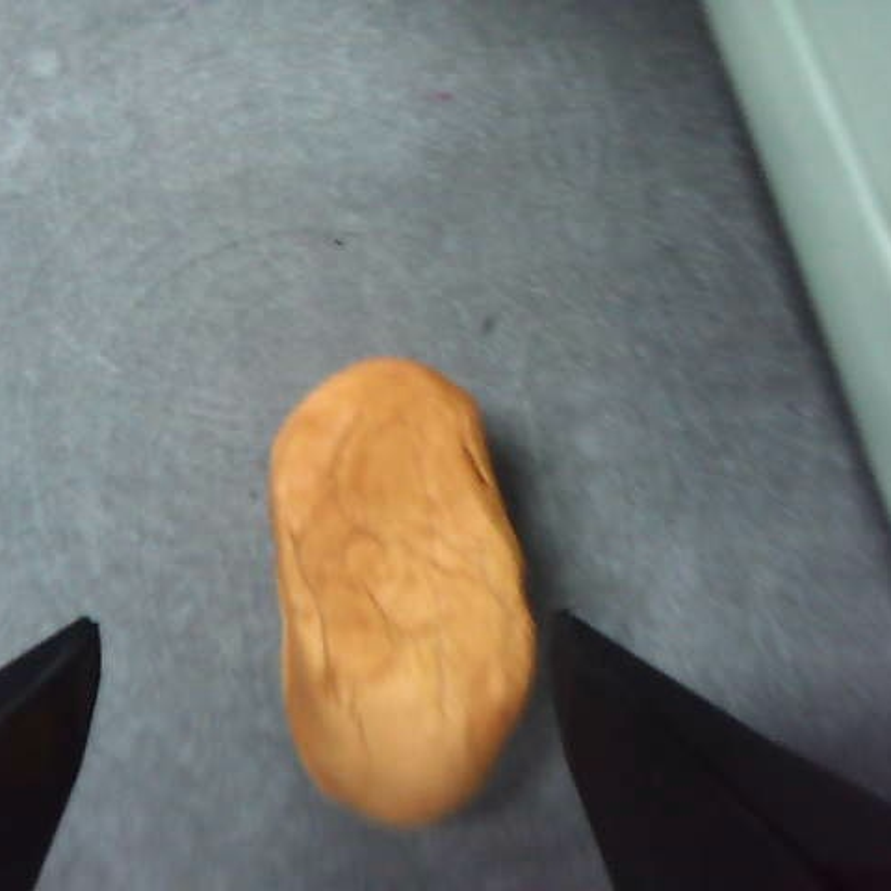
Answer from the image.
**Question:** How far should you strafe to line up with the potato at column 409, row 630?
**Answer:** right by 1.5 cm

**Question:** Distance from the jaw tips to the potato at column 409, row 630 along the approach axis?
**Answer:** 2.6 cm

